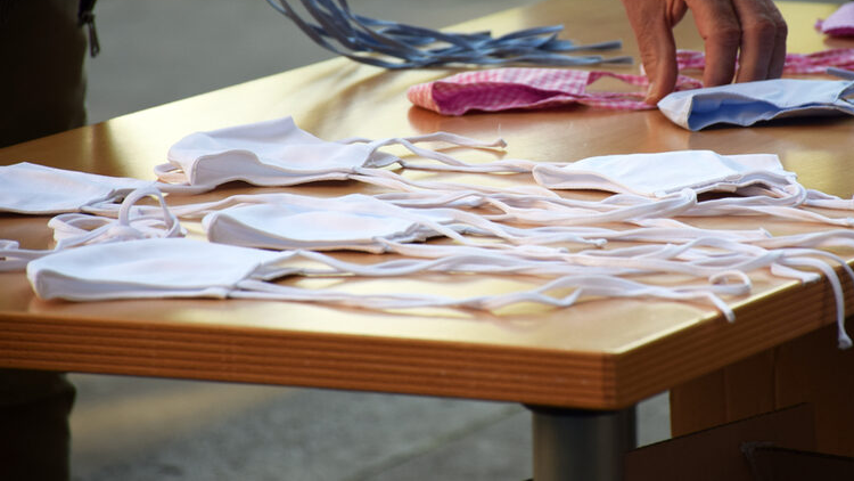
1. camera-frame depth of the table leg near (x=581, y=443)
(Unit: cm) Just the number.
119.7
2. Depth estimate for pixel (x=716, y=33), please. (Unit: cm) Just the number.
163.7
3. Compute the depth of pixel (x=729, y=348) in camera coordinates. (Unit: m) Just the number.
1.151
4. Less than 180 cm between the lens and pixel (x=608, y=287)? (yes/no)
yes
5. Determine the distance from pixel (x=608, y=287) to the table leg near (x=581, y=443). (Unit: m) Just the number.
0.095
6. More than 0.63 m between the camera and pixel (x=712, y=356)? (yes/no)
yes
